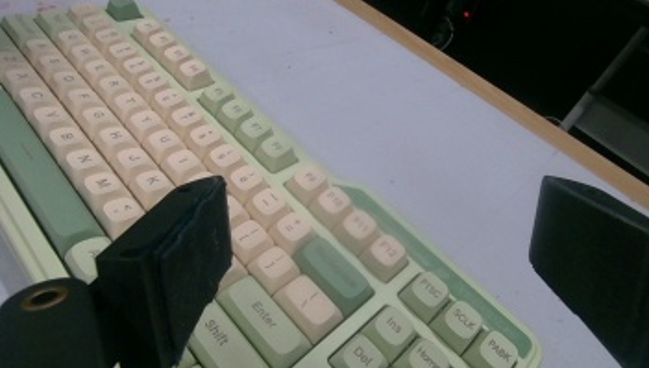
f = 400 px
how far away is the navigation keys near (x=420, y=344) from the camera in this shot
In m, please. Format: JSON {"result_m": 0.16}
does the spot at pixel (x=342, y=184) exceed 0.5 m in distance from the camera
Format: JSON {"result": false}
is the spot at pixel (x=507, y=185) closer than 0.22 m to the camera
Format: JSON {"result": false}
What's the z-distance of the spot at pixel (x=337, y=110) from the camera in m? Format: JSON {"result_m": 0.34}
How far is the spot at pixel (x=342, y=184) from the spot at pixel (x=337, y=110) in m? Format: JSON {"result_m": 0.13}
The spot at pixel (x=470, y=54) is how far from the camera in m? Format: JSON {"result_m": 1.89}
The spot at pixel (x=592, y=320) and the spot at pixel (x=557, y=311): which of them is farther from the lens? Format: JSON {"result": "spot at pixel (x=557, y=311)"}
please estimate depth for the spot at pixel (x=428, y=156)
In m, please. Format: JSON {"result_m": 0.32}
